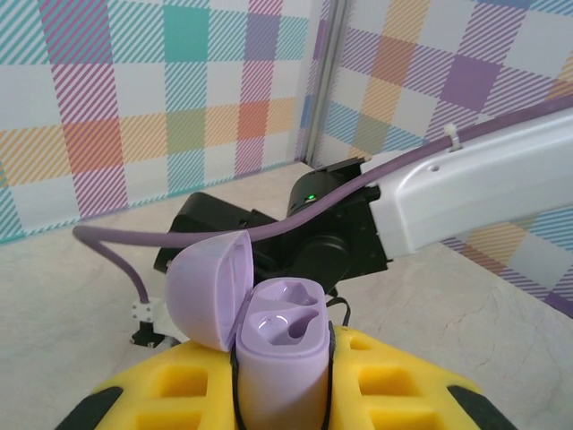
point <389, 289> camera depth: 23 in
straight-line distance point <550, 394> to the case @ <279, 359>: 23 in
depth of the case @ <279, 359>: 3 in
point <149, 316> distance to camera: 12 in
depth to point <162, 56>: 24 in
